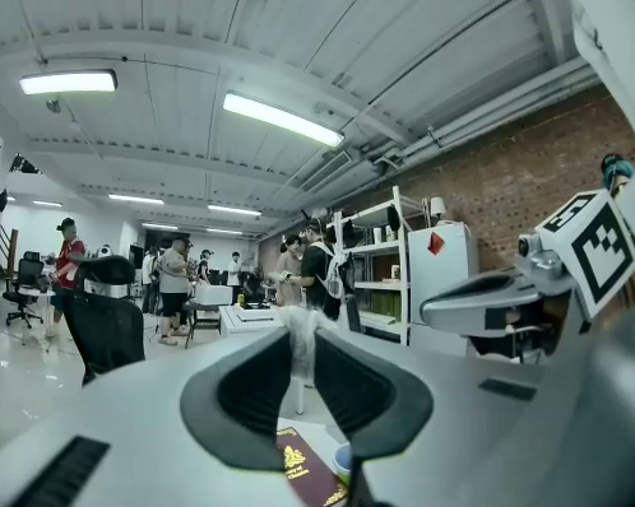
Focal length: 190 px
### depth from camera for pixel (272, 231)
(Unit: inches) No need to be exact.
178 in

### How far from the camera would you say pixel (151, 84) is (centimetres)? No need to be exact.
105 cm

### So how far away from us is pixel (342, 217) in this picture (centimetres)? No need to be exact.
261 cm

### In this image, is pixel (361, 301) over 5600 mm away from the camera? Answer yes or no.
no

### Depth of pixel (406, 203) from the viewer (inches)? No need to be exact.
76 in

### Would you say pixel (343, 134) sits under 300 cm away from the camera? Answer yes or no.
yes

